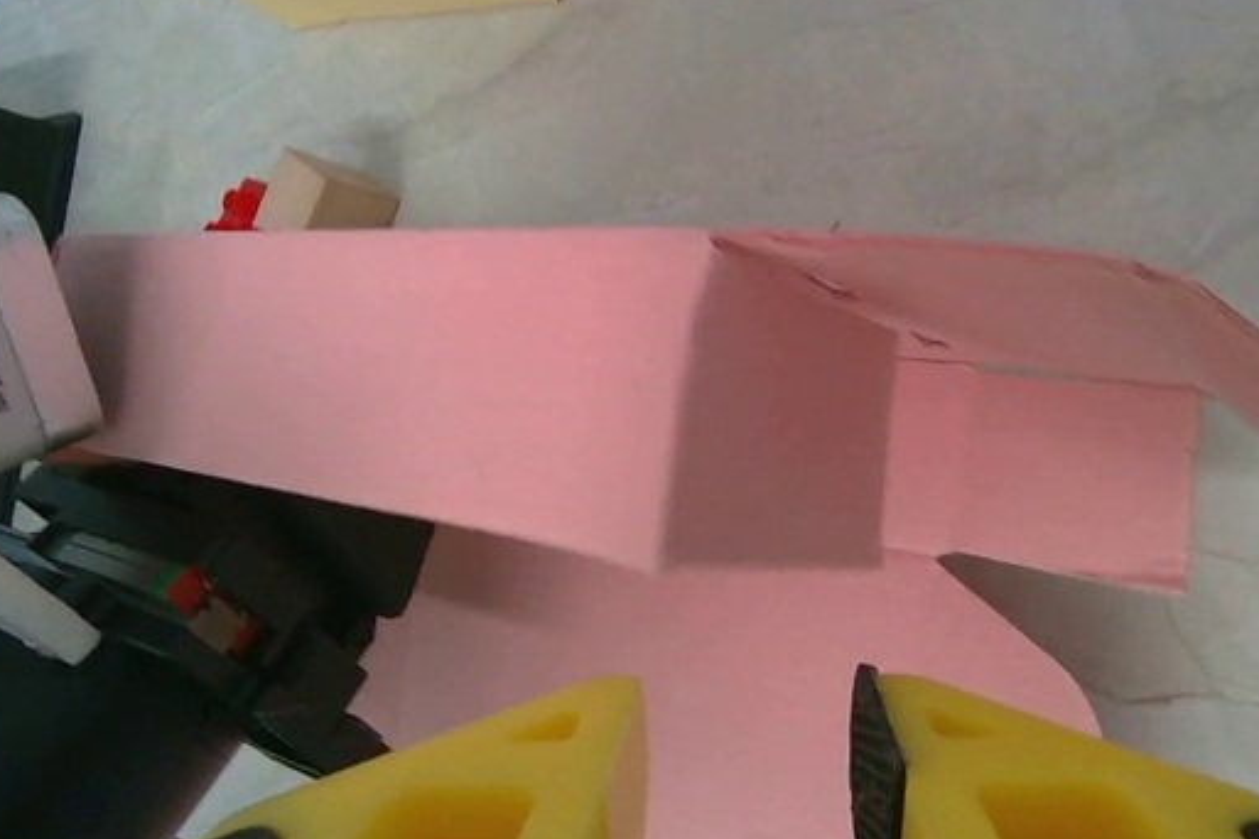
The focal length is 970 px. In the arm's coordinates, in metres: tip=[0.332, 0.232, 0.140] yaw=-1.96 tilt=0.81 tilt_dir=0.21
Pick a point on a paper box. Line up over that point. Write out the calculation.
Paper box: pixel (455, 383)
Where the gripper would land: (1068, 617)
Gap right in the picture ≈ -0.043 m
Gap up in the picture ≈ 0.037 m
Picture right, in the arm's axes = (cos(yaw), sin(yaw)) = (cos(-1.96), sin(-1.96)) = (-0.379, -0.925)
Picture up, in the arm's axes = (-sin(yaw), cos(yaw)) = (0.925, -0.379)
Move = gap right · picture right + gap up · picture up = -0.043 · (-0.379, -0.925) + 0.037 · (0.925, -0.379) = (0.051, 0.026) m
Goal = tip + move = (0.332, 0.232) + (0.051, 0.026) = (0.383, 0.258) m
Distance to move = √(0.051² + 0.026²) = 0.057 m
Lined up before the move (within 0.02 m)? 0.057 ≥ 0.02, so no
